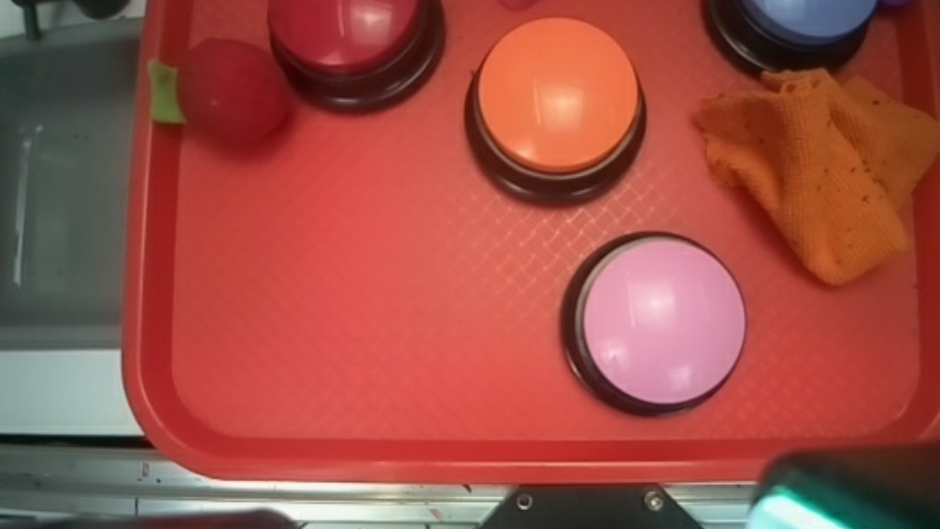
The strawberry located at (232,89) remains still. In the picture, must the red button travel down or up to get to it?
Down
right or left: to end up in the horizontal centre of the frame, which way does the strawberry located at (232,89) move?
Right
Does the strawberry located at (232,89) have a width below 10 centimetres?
Yes
